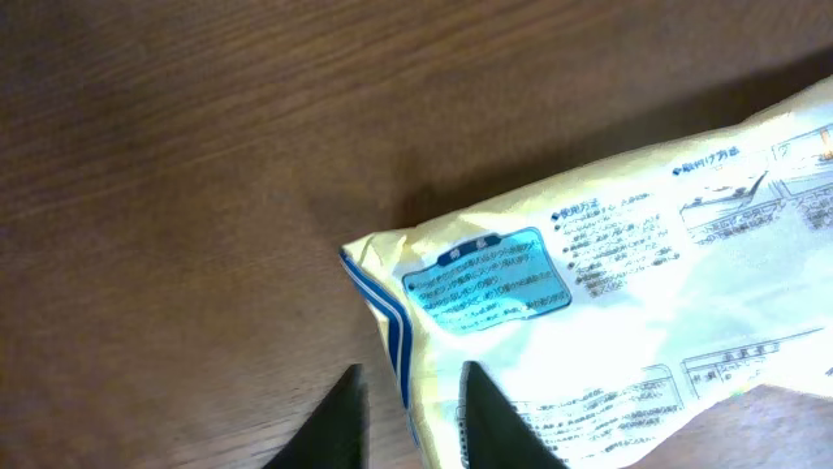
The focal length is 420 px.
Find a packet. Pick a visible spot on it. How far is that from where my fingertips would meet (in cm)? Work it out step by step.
Where the fingertips would meet: at (413, 385), depth ≈ 9.5 cm
Packet: at (626, 284), depth ≈ 15.5 cm
Ahead = object depth - fingertip depth = 15.5 - 9.5 = 6.0 cm
Right of the fingertips ≈ 7.8 cm
Down from the fingertips ≈ -1.6 cm
Straight-line distance = √(ahead² + right² + down²) = √(6.0² + 7.8² + (-1.6)²) = 10.0 cm
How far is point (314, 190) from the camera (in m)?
0.195
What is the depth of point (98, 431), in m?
0.235
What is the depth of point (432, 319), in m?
0.163
